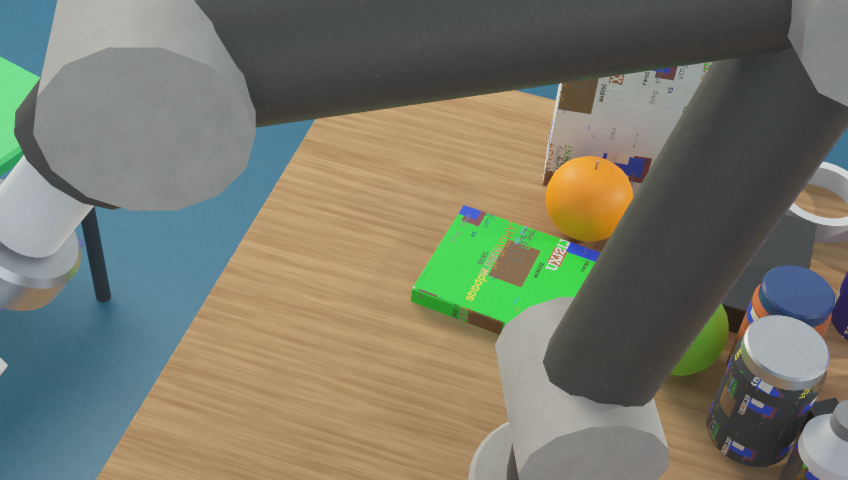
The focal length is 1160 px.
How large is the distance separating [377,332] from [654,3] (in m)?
0.543

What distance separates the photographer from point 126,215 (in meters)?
2.347

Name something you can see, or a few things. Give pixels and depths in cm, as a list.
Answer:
- jar [768, 390]: 88.2 cm

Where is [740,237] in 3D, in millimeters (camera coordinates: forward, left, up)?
(649, -177, 1)

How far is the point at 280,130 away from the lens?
2.564 meters

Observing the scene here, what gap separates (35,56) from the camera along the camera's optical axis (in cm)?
268.9

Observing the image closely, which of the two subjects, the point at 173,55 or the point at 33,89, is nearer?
the point at 173,55

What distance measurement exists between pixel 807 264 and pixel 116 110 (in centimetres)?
73.8

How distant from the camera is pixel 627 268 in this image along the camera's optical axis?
69.4 centimetres

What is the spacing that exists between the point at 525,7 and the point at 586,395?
305 millimetres

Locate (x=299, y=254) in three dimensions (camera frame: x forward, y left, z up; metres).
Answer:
(1.085, 0.116, -0.014)

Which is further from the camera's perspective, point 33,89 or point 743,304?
point 743,304

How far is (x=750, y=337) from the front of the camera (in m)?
0.894

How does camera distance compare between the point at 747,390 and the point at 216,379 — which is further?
the point at 216,379

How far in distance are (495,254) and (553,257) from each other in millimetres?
54

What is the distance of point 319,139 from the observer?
1202mm

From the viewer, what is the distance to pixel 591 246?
1119mm

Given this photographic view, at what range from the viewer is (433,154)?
119.7 centimetres
